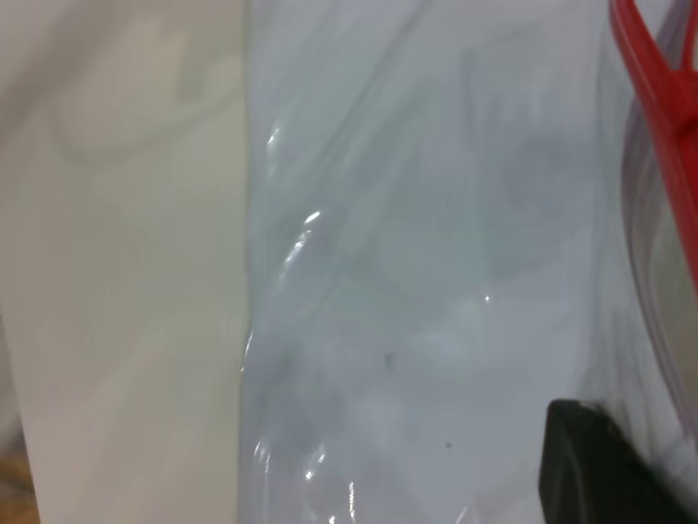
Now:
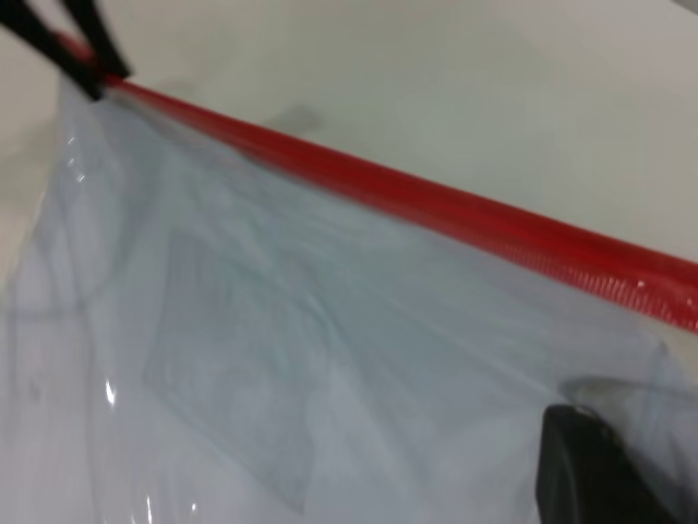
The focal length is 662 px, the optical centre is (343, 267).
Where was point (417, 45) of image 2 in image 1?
out of view
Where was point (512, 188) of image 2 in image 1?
out of view
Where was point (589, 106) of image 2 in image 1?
out of view
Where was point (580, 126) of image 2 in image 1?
out of view
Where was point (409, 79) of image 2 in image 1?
out of view
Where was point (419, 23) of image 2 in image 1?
out of view
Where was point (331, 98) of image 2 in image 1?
out of view
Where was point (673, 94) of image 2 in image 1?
out of view
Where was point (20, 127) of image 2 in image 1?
out of view
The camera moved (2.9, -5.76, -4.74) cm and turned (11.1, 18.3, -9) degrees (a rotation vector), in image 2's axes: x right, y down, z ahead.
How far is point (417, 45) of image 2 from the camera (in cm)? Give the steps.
In image 1: out of view, so can't triangulate
Estimated depth ≈ 37.4 cm
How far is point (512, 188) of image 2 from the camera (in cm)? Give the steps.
In image 1: out of view, so can't triangulate
Estimated depth ≈ 30.7 cm
